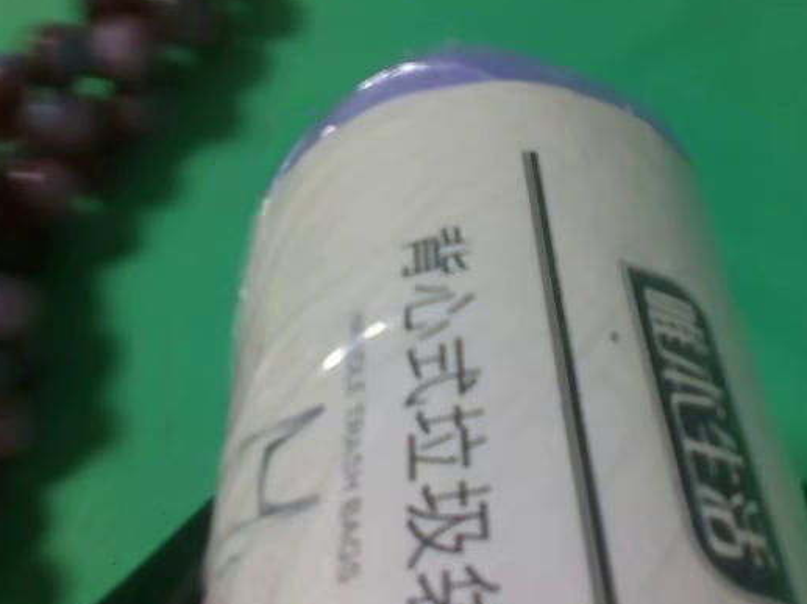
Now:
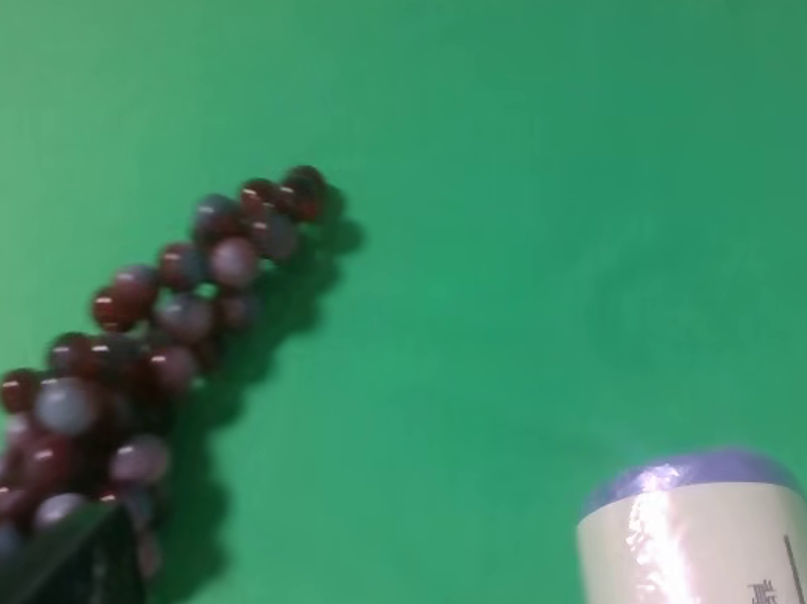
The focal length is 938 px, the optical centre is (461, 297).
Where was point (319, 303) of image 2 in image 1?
[241, 102]
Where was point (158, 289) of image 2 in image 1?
[23, 83]
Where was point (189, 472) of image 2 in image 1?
[71, 317]
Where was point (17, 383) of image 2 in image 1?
out of view
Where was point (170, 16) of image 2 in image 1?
out of view
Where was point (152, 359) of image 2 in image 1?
[10, 175]
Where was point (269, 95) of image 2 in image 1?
out of view
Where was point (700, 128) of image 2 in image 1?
out of view
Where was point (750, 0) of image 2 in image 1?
out of view
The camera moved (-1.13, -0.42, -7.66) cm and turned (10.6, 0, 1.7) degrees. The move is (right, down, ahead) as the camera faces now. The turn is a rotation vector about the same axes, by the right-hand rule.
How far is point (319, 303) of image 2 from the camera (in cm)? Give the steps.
Match in image 1: (241, 102)
Lens distortion: small
With the camera's turn undone = (241, 102) rotated by (-10.6, 0, -1.7) degrees = (242, 285)
Parallax in x = 242 - 319 = -77 px
Pixels from centre = 242 - 461 = -219 px
Depth = (focal length · move right - pixels from centre · move ahead) / parallax = (938 · (-1.13) - (-219) · (-7.66)) / (-77) = (-1059.94 - 1677.54) / (-77) = -2737.48 / (-77) = 35.6 cm
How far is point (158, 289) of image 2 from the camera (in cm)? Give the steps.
Match in image 1: (23, 83)
Lens distortion: small
With the camera's turn undone = (23, 83) rotated by (-10.6, 0, -1.7) degrees = (30, 273)
Parallax in x = 30 - 158 = -128 px
Pixels from centre = 30 - 461 = -431 px
Depth = (focal length · move right - pixels from centre · move ahead) / parallax = (938 · (-1.13) - (-431) · (-7.66)) / (-128) = (-1059.94 - 3301.46) / (-128) = -4361.4 / (-128) = 34.1 cm
